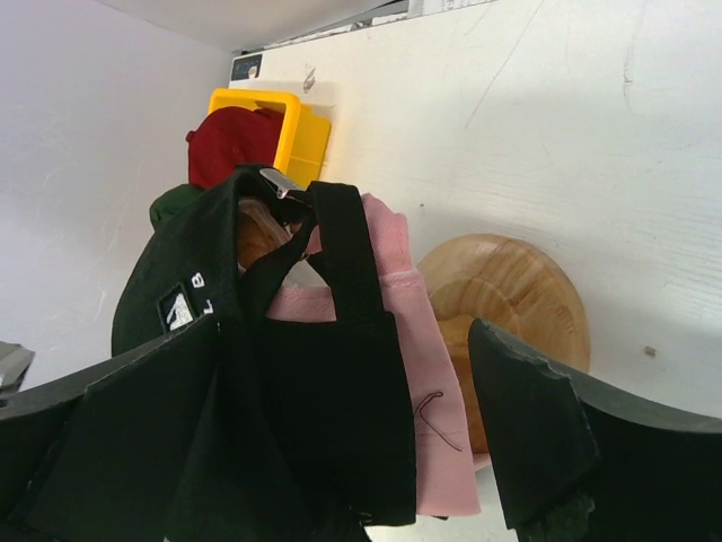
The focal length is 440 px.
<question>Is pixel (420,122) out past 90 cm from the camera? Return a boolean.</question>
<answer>false</answer>
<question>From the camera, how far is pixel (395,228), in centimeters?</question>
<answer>15.6</answer>
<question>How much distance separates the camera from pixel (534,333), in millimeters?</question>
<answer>278</answer>
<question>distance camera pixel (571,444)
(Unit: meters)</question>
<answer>0.079</answer>
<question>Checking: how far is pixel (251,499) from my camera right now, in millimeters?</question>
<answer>140</answer>
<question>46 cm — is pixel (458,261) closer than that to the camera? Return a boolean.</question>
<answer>true</answer>
